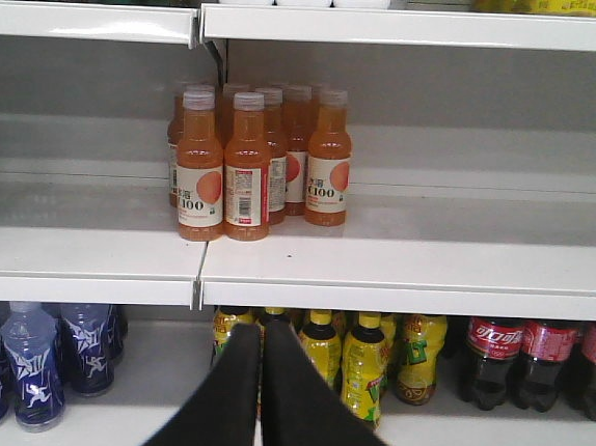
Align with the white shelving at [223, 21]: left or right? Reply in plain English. Going by the photo, left.
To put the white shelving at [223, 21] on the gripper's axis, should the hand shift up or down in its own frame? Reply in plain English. Go up.
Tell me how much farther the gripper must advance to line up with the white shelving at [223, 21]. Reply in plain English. About 434 mm along the axis.
